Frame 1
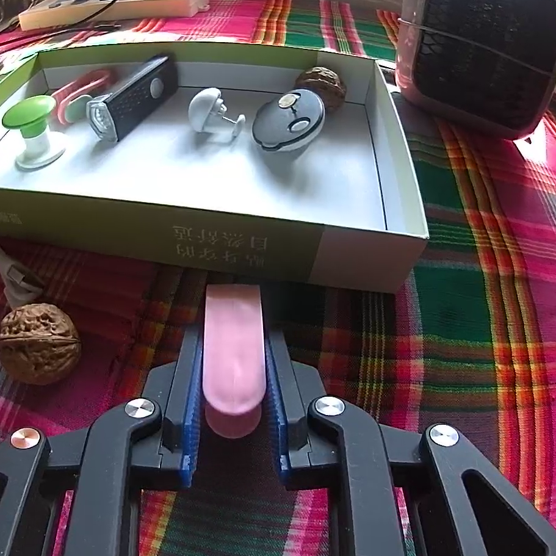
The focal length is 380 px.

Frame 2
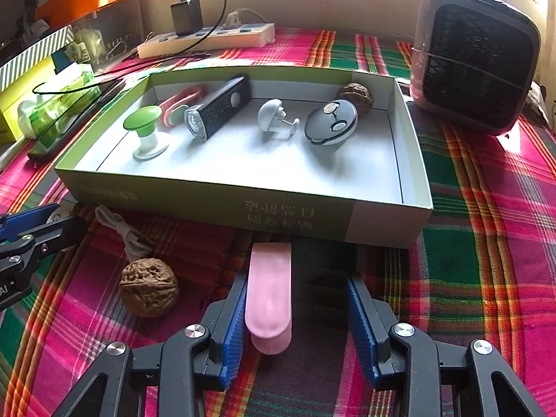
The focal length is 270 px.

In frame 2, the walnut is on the left.
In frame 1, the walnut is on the left.
